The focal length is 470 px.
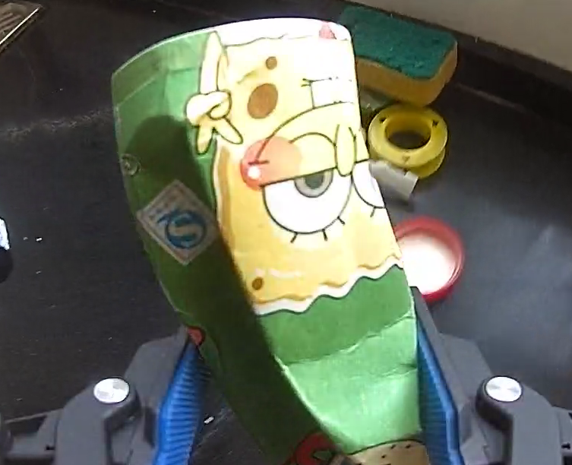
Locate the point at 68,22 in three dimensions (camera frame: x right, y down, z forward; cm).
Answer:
(-29.2, -27.0, 52.5)

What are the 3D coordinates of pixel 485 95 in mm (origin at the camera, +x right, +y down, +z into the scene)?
(158, -107, 337)

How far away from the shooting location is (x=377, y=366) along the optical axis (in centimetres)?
9.1

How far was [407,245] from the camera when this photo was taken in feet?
0.93

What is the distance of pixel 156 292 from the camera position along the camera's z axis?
31.3 cm

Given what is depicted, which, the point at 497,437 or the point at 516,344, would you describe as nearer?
the point at 497,437

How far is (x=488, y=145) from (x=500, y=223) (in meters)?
0.07

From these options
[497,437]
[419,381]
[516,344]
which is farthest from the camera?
[516,344]

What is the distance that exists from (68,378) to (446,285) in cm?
26.0

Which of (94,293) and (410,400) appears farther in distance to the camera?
(94,293)

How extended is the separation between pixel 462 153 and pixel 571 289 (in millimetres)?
126

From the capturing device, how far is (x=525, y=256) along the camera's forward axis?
10.76 inches

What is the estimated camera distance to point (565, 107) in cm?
29.6

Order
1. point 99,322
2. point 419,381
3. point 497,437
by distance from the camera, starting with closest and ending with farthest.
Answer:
point 497,437 → point 419,381 → point 99,322

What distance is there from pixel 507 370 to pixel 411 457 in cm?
18.7

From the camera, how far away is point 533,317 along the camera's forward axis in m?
0.25

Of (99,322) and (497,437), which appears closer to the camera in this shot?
(497,437)

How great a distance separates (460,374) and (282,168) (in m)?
0.05

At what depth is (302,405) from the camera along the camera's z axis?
0.09 metres

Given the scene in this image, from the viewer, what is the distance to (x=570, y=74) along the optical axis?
284 millimetres

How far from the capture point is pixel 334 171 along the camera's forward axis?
0.09 meters

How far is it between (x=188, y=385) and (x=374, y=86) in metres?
0.28

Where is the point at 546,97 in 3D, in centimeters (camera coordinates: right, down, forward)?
(19.6, -9.8, 30.1)
